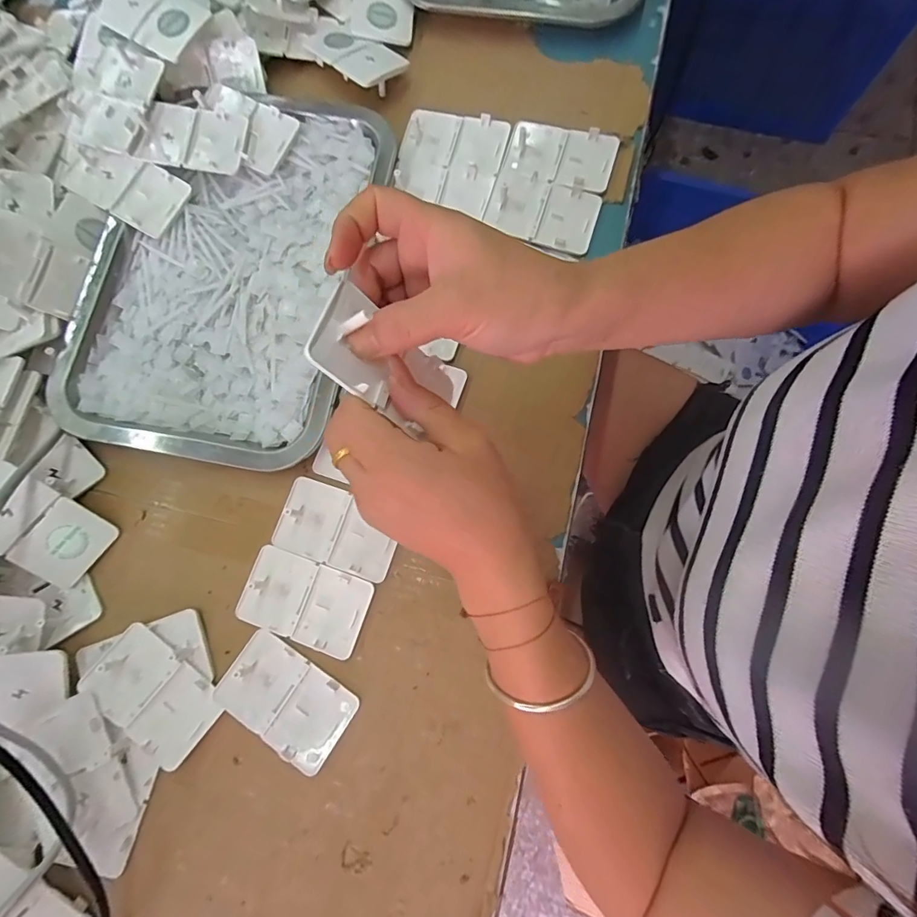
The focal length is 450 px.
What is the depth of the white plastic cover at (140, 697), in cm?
29.8
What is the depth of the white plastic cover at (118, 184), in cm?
35.9
